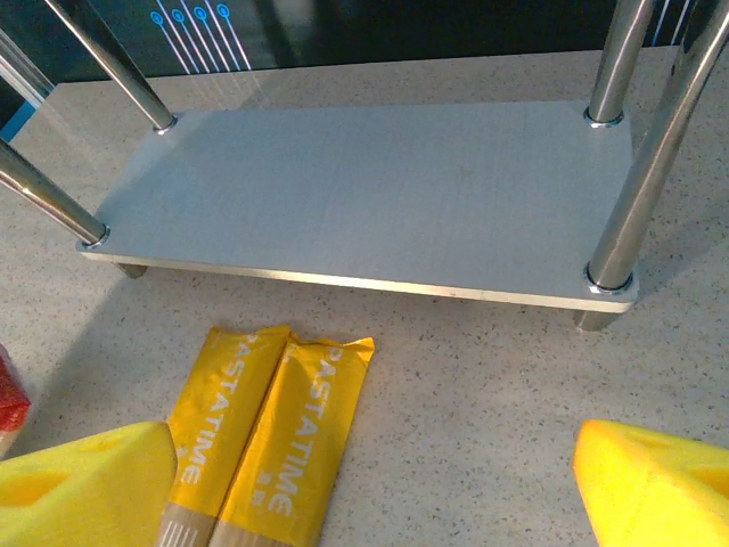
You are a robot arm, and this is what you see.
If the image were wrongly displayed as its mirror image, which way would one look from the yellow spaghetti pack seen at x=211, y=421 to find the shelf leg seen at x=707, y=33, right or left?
left
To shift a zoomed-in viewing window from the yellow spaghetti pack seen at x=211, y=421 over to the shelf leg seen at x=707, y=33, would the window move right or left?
right
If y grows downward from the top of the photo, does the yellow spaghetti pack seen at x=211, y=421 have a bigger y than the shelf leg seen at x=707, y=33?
yes
